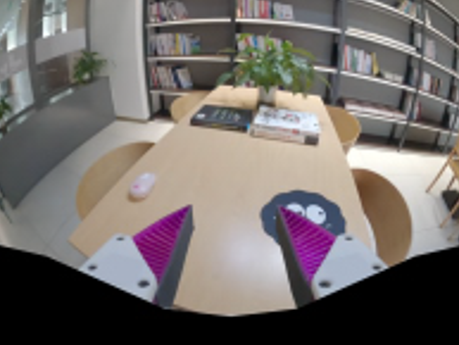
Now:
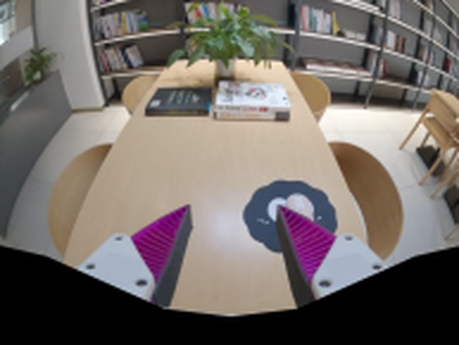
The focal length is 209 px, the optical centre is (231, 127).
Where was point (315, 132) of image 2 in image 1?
[339, 156]
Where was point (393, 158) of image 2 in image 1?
[418, 200]
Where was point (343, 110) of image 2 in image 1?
[377, 152]
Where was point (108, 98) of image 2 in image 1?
[153, 113]
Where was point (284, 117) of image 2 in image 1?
[313, 141]
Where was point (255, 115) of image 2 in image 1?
[287, 136]
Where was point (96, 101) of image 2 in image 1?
[141, 113]
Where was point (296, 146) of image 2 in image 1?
[319, 166]
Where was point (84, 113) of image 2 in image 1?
[128, 121]
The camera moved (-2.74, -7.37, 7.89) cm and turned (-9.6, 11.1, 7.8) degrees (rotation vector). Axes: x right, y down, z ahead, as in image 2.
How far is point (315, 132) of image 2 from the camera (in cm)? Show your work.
Same point in image 1: (339, 156)
Lens distortion: too large to triangulate
Depth: about 67.5 cm
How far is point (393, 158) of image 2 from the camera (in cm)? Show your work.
Same point in image 1: (418, 200)
Lens distortion: too large to triangulate
Depth: about 157.1 cm
